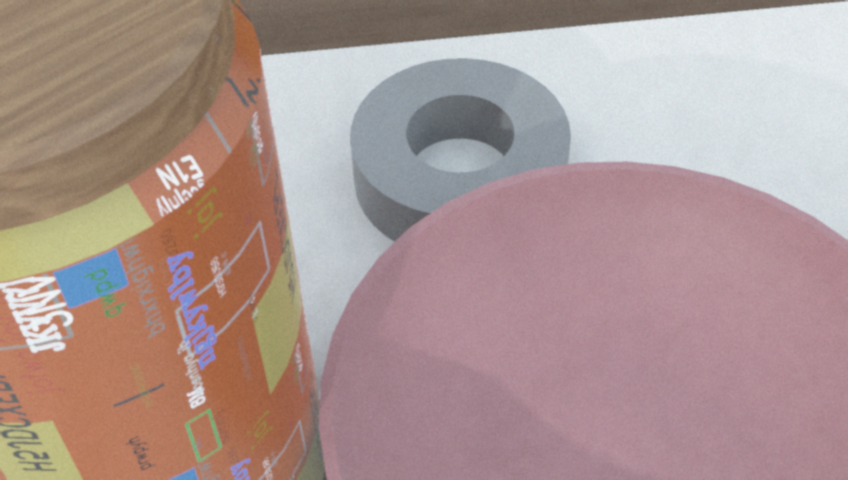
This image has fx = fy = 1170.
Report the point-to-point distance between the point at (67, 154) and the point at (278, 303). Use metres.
approximately 0.071 m
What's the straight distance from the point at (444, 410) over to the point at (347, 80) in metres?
approximately 0.135 m
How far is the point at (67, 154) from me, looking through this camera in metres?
approximately 0.162 m
